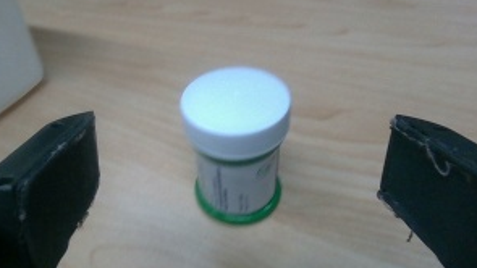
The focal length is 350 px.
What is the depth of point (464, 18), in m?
0.267
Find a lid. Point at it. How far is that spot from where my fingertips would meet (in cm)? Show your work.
Where the fingertips would meet: pixel (232, 143), depth ≈ 11.2 cm
Lid: pixel (236, 99), depth ≈ 12.9 cm
Forward = object depth - fingertip depth = 12.9 - 11.2 = 1.7 cm
Right of the fingertips ≈ 0.3 cm
Down from the fingertips ≈ -1.5 cm
Straight-line distance = √(forward² + right² + down²) = √(1.7² + 0.3² + (-1.5)²) = 2.3 cm
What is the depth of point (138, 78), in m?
0.240
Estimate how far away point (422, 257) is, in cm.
13.0
